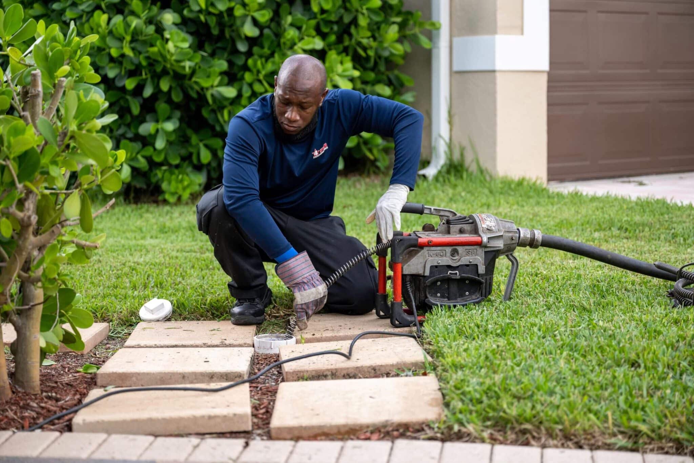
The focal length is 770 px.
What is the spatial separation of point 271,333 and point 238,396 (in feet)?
2.66

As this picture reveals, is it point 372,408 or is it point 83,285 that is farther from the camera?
point 83,285

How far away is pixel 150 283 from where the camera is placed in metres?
4.10

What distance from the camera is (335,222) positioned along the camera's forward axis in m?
3.84

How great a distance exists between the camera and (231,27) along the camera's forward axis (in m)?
6.40

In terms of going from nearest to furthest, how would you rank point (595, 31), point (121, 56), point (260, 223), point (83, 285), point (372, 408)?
point (372, 408) → point (260, 223) → point (83, 285) → point (121, 56) → point (595, 31)

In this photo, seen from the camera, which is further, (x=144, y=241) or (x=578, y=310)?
(x=144, y=241)

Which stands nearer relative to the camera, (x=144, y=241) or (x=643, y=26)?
(x=144, y=241)

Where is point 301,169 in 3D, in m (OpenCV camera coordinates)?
(-0.21, -0.28, 3.49)

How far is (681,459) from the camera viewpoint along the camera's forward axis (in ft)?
6.77

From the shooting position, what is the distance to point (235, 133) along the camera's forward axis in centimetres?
329

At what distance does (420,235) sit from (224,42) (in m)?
3.87

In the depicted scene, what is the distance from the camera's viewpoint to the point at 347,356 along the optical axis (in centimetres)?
282

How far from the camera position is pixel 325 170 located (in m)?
3.62

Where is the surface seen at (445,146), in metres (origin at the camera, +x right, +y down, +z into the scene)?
(0.94, -0.81, 7.34)

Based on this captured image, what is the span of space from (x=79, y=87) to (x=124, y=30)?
148 inches

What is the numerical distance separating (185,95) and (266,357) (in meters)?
4.05

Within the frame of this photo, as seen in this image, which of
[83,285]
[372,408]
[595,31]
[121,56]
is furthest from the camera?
[595,31]

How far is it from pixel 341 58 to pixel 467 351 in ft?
14.2

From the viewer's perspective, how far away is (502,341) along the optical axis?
9.02 ft

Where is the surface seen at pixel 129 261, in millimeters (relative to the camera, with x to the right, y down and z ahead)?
(-1304, 178, 4613)

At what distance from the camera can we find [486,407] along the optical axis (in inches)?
90.6

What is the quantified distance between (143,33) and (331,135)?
3155 mm
